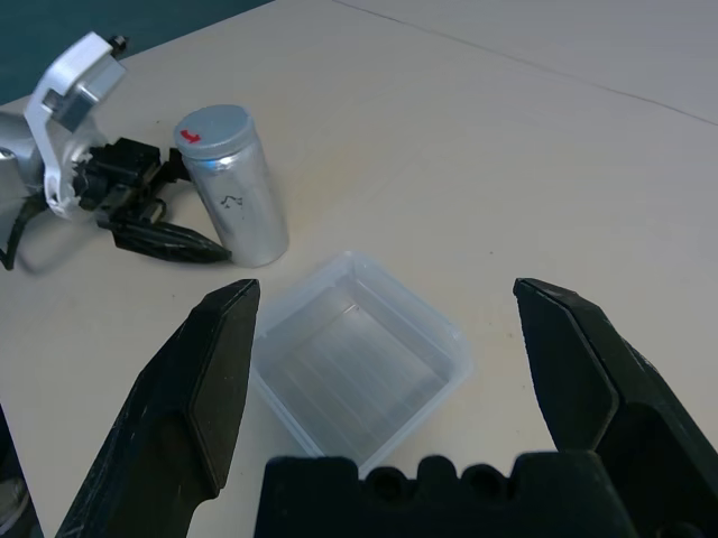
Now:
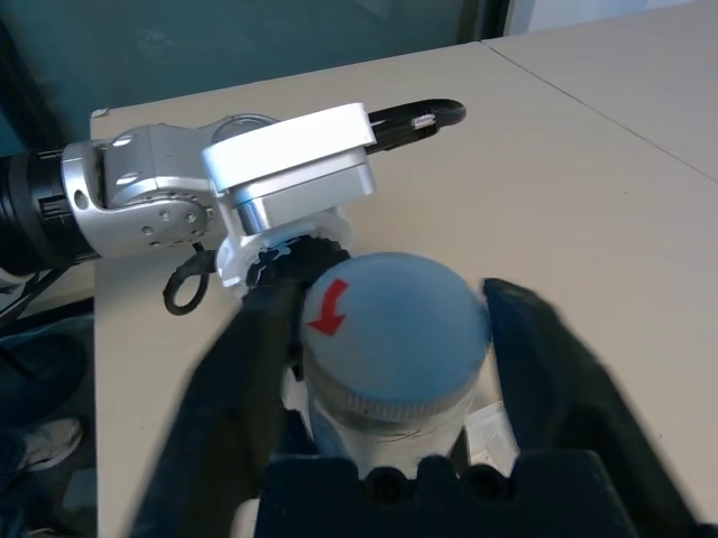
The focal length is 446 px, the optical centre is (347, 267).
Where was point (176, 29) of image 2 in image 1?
out of view
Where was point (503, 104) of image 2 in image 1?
[335, 33]
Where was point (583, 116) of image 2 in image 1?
[407, 26]
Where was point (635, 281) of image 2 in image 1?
[466, 140]
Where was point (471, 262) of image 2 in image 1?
[327, 163]
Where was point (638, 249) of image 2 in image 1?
[466, 116]
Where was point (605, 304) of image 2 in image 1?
[444, 163]
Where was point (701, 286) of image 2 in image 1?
[518, 130]
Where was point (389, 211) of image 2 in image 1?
hidden
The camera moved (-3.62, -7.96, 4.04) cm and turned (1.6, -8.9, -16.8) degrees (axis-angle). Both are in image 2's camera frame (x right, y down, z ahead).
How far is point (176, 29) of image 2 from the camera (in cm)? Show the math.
Same point in image 1: out of view, so can't triangulate
Depth: about 83.1 cm
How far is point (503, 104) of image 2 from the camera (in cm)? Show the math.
Same point in image 1: (335, 33)
Lens distortion: small
Corrected for the turn = (335, 33) rotated by (-1.6, 8.9, 16.8) degrees = (470, 61)
Parallax in y = 61 - 104 = -43 px
Pixels from centre = 61 - 267 = -206 px
Depth = (focal length * move down - pixels from centre * move ahead) / parallax = (446 * (-7.96) - (-206) * 4.04) / (-43) = (-3550.16 - (-832.24)) / (-43) = -2717.92 / (-43) = 63.2 cm
